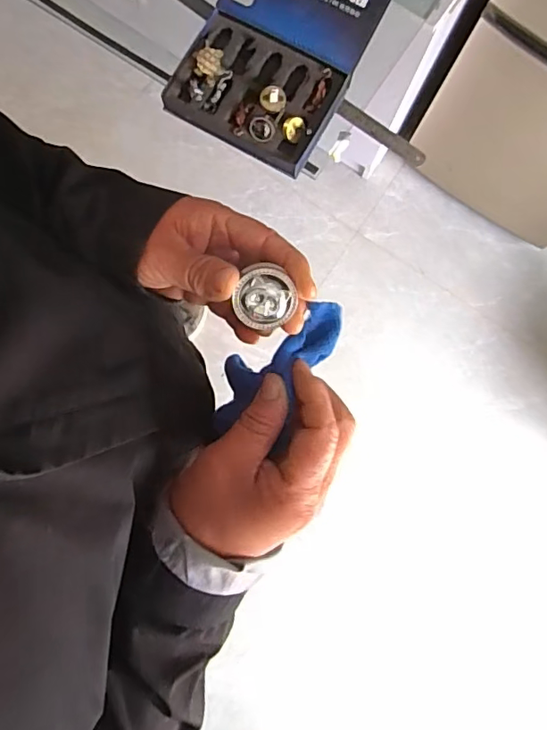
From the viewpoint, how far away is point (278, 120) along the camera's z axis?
75.5 centimetres

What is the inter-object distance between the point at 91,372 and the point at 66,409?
2.9 centimetres

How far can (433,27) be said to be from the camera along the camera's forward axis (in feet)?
2.681

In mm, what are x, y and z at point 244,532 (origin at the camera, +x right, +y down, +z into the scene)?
(-17, 89, 302)

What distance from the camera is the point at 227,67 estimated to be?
76.8 cm

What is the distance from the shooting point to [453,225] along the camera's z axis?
1.513 metres

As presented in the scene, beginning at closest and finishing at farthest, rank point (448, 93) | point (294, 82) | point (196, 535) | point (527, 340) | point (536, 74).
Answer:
point (196, 535) < point (294, 82) < point (536, 74) < point (448, 93) < point (527, 340)

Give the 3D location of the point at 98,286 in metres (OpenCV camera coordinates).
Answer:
(-0.106, -0.050, 0.305)

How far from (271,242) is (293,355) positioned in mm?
72

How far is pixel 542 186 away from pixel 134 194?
1225 mm

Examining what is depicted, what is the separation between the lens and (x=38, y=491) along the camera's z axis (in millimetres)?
237

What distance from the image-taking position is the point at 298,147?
753mm

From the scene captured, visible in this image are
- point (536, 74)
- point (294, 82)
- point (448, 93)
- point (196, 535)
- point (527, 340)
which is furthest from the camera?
point (527, 340)

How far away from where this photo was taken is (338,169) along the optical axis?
1525mm

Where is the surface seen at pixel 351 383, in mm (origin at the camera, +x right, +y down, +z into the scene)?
(231, 38, 1590)

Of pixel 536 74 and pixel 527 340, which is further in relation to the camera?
pixel 527 340

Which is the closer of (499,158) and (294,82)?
(294,82)

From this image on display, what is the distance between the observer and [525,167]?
3.973ft

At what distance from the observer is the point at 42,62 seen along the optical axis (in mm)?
1671

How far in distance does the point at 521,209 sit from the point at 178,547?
4.549 ft

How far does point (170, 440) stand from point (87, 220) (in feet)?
0.487

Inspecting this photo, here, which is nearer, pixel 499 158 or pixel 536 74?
pixel 536 74

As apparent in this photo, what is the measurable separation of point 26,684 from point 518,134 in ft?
4.229
